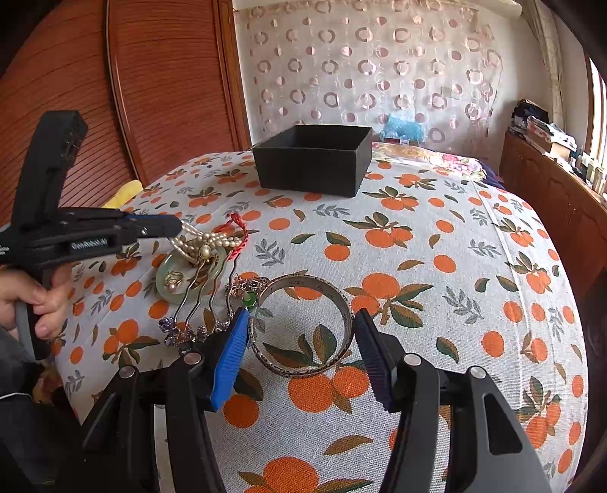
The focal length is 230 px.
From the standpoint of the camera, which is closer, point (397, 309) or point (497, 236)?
point (397, 309)

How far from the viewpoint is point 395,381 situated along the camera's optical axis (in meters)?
0.07

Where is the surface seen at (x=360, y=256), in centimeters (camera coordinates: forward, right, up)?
(18.8, 4.8, 0.0)

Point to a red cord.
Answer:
[238,231]

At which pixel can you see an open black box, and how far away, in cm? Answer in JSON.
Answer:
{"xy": [312, 161], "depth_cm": 24.4}

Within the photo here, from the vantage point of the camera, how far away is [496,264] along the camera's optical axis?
0.528ft

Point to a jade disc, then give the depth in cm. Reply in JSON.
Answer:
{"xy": [187, 272], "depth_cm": 19.4}

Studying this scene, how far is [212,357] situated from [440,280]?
0.543 feet

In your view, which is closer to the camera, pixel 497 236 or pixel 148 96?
pixel 497 236

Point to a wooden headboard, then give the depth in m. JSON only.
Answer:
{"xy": [151, 94], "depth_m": 0.667}

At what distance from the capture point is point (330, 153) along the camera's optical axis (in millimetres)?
229

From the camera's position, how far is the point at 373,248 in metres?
0.19

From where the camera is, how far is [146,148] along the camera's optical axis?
75.2cm

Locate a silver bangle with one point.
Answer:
[303, 325]

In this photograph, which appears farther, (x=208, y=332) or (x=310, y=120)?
(x=310, y=120)

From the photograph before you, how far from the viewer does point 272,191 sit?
288mm

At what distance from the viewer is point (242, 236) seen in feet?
0.74

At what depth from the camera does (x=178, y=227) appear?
0.622ft

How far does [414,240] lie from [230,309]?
166 mm

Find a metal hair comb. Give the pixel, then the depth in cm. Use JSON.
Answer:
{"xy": [205, 299], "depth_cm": 17.0}

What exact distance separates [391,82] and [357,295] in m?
2.09

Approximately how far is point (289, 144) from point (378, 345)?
0.33 metres

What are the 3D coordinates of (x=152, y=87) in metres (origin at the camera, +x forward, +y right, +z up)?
(0.654, -0.651, 0.729)
